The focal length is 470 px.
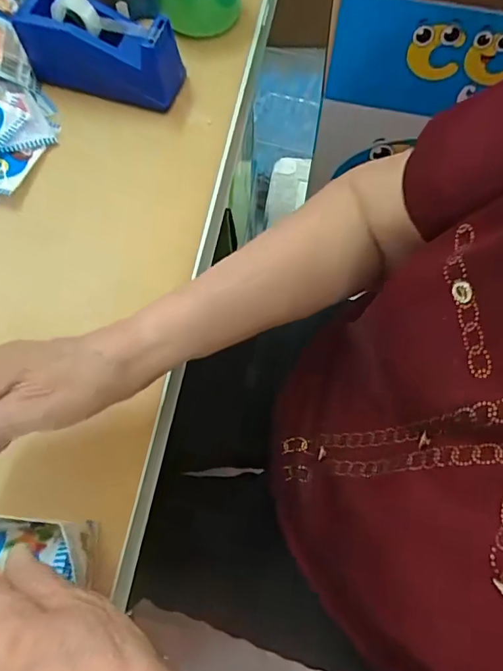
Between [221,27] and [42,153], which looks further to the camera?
[221,27]

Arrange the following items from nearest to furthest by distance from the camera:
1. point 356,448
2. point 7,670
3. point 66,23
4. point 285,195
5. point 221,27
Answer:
point 7,670, point 356,448, point 66,23, point 221,27, point 285,195

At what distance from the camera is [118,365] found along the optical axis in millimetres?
276

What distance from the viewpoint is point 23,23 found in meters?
0.447

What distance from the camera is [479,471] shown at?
0.238 m

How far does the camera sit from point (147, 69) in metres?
0.454

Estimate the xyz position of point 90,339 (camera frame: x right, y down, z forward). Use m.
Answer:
(-0.095, 0.002, 0.279)

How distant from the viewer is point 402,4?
0.392 m

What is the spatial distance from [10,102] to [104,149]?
3.85 inches

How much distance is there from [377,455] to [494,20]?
1.211 ft

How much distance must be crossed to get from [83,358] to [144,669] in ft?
0.522

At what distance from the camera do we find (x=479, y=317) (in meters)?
0.246

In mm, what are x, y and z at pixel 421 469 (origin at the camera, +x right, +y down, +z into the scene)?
(99, 78, 270)

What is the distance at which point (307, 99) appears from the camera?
111.3 centimetres

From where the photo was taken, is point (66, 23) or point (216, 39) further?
point (216, 39)

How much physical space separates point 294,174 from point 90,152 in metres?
0.511

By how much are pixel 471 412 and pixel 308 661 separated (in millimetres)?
386

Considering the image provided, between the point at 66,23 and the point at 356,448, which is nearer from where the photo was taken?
the point at 356,448

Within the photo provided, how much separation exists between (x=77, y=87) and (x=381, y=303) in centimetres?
39.6

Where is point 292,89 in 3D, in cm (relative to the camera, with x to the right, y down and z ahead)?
(9.9, -57.9, 111.2)

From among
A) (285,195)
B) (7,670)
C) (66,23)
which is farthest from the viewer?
(285,195)

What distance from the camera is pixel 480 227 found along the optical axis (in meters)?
0.256

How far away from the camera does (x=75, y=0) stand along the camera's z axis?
0.440 metres
